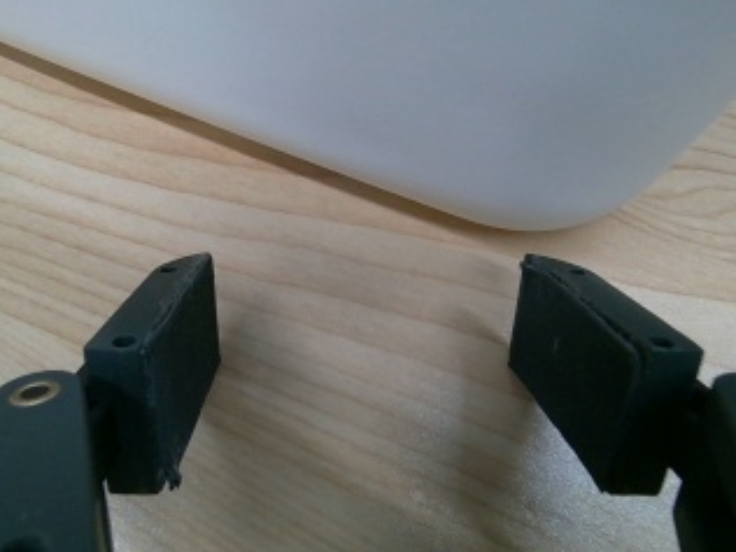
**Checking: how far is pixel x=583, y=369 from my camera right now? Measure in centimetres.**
7.2 centimetres

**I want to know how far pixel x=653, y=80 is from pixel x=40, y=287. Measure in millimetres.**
122 millimetres

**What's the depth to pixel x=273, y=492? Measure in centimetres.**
9.2 centimetres

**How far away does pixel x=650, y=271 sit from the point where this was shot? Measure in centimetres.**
12.1 centimetres

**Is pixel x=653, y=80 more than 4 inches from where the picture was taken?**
no

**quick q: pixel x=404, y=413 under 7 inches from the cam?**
yes

